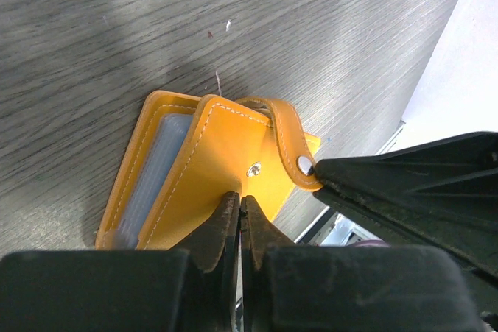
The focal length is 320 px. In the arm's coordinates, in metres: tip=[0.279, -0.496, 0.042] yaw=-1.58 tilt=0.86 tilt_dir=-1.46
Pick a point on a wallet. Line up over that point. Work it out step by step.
Wallet: pixel (216, 146)
Spot straight below the gripper: (207, 174)
Gap right in the picture ≈ -0.011 m, ignoring height (the point only appears right of the landing spot because of the viewpoint)
Gap up in the picture ≈ 0.040 m
Picture right, in the arm's axes = (cos(yaw), sin(yaw)) = (cos(-1.58), sin(-1.58)) = (-0.009, -1.000)
Picture up, in the arm's axes = (-sin(yaw), cos(yaw)) = (1.000, -0.009)
Move = gap right × picture right + gap up × picture up = -0.011 × (-0.009, -1.000) + 0.040 × (1.000, -0.009) = (0.040, 0.011) m
Goal = tip + move = (0.279, -0.496) + (0.040, 0.011) = (0.319, -0.485) m
Distance to move = √(0.040² + 0.011²) = 0.041 m
Lined up before the move (within 0.02 m)? 0.041 ≥ 0.02, so no
